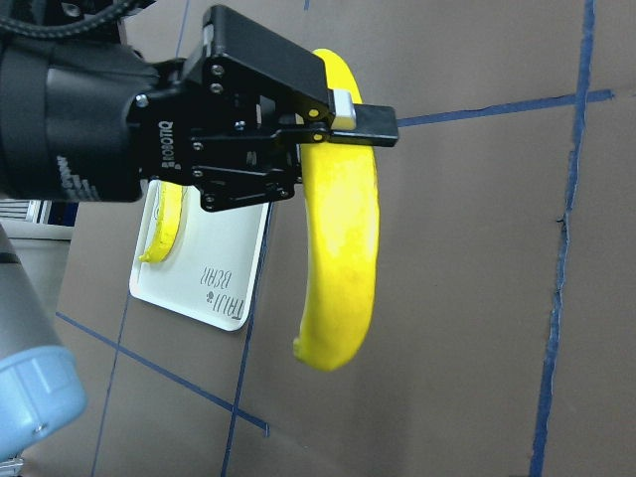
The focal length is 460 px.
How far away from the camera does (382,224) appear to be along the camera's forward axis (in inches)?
20.96

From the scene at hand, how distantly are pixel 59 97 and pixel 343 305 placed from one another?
0.541 ft

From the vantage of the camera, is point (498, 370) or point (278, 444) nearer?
point (498, 370)

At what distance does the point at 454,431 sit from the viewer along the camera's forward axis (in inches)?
16.98

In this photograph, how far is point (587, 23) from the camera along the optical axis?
16.35 inches

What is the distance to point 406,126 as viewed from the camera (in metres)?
0.534

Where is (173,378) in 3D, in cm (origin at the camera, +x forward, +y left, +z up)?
(76.9, 24.4, -23.6)

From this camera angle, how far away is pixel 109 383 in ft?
3.027

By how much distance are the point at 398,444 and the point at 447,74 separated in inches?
15.70

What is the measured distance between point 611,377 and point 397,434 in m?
0.209

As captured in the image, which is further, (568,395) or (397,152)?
(397,152)

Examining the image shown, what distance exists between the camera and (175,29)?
3.339ft

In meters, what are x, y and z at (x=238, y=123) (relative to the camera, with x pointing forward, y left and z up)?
(0.208, 0.036, 0.051)

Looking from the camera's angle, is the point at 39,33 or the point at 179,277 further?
the point at 179,277

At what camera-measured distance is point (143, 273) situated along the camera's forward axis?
0.902 meters

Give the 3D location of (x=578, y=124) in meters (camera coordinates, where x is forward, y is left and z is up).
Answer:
(0.405, -0.229, 0.099)

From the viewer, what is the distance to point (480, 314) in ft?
1.426

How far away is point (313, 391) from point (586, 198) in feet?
1.191

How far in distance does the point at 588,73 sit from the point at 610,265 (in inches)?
6.83

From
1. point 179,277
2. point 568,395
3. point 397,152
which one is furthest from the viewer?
point 179,277

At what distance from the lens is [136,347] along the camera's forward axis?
87.3 cm

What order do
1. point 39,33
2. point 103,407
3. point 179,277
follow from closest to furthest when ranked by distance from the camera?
point 39,33 → point 179,277 → point 103,407

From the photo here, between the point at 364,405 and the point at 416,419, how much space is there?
6.6cm
